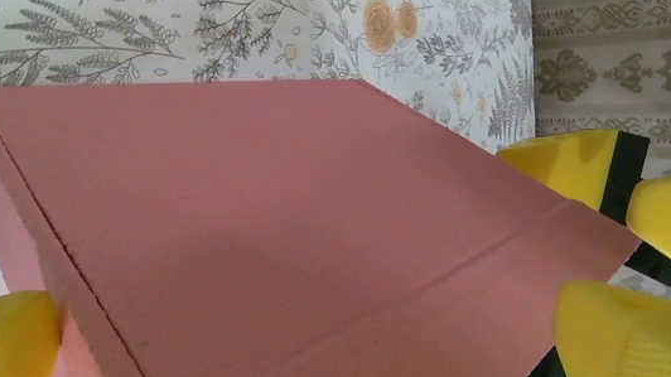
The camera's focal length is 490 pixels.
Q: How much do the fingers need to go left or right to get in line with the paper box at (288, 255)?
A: 0.3 centimeters to the left
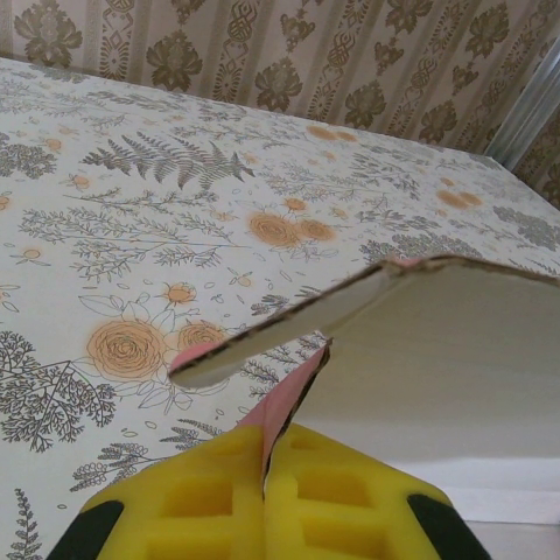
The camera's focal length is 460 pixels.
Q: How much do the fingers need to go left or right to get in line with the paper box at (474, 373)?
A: 4.3 centimeters to the right
